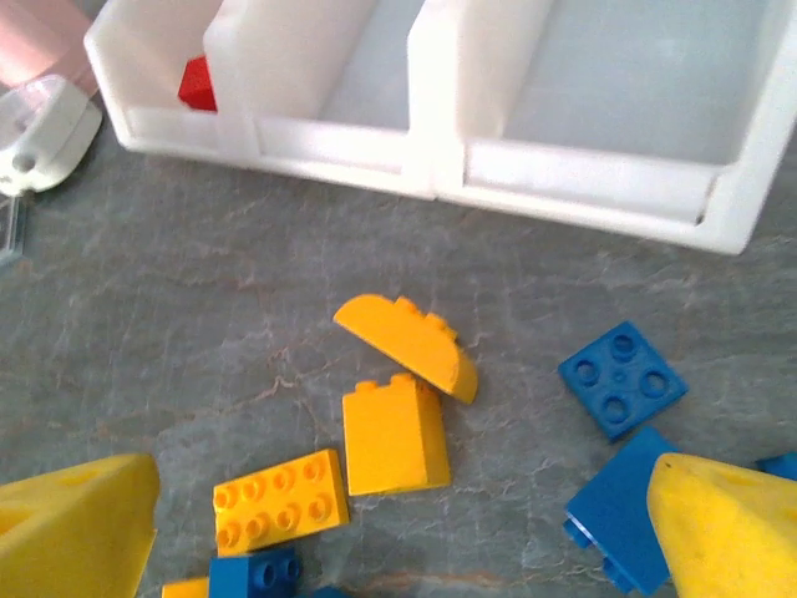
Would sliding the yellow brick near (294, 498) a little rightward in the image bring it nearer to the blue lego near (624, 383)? Yes.
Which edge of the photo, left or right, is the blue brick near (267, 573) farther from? Right.
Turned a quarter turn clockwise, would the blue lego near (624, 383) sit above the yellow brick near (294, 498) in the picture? No.
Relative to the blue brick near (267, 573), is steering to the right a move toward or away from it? Away from.
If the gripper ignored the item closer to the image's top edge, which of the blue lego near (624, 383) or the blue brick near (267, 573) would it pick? The blue brick.
